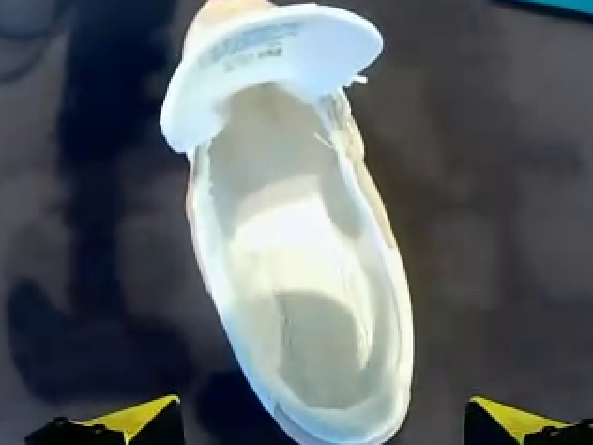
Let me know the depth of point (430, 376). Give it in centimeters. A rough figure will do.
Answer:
24 cm
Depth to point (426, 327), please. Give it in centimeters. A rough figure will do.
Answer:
25 cm
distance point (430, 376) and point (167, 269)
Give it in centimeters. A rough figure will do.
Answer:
19 cm
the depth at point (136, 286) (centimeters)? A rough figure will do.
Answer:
26 cm
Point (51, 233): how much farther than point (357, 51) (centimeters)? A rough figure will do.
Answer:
14 cm
